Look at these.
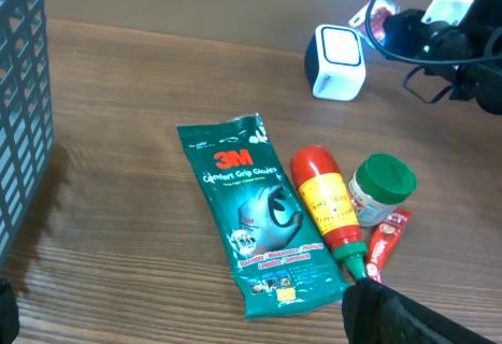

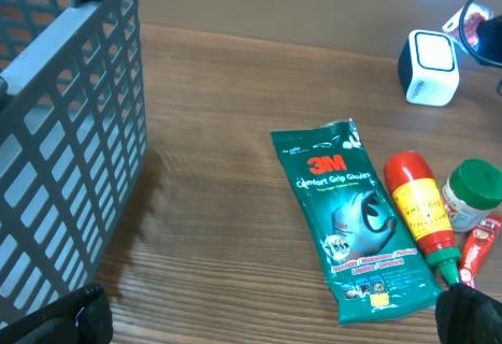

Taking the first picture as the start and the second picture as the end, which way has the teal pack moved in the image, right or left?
right

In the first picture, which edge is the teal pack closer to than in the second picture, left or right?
left

